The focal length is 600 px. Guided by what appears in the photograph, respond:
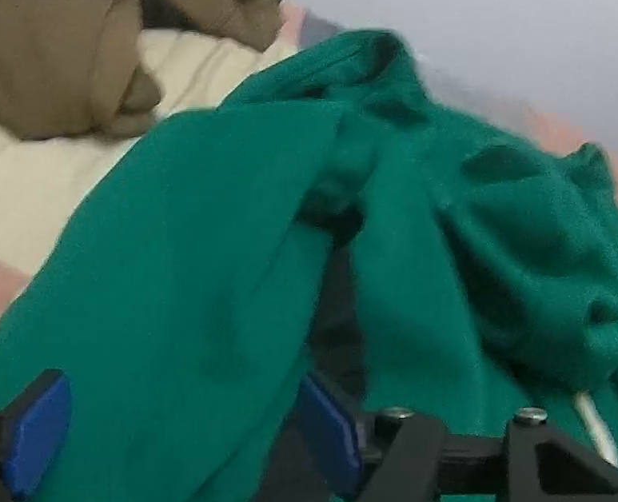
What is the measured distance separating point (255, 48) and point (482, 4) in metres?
1.304

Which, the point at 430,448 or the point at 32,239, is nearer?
the point at 430,448

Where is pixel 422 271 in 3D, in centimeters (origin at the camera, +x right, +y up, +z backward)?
(6.4, -1.1, -33.2)

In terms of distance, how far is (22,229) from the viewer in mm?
326

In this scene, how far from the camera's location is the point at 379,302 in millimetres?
320

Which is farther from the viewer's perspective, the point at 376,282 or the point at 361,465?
the point at 376,282

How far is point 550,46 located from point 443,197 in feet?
5.313

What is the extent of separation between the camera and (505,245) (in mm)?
386

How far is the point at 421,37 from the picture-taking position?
1747mm

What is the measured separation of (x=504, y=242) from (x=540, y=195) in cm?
4.2

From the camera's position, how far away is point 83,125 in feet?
1.294

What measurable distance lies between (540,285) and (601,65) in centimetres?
172.4

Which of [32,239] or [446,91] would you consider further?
[446,91]

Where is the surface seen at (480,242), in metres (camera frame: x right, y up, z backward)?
(0.111, 0.005, -0.376)

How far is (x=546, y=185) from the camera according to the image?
39.1cm

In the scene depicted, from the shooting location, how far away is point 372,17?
67.74 inches

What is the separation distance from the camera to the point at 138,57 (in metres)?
0.424
